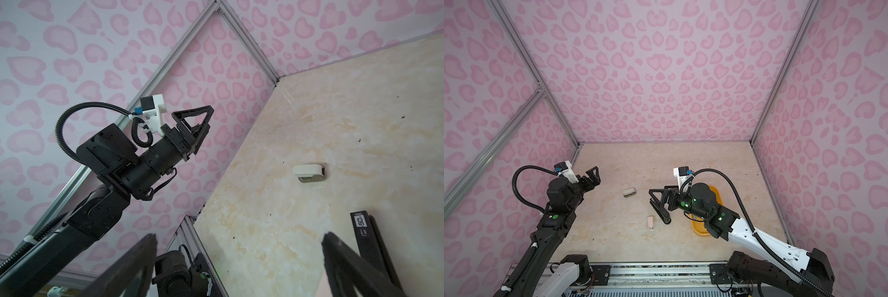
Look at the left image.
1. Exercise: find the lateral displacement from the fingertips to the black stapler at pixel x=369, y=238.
Close to 0.19 m to the right.
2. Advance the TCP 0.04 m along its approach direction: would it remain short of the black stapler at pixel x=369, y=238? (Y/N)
Y
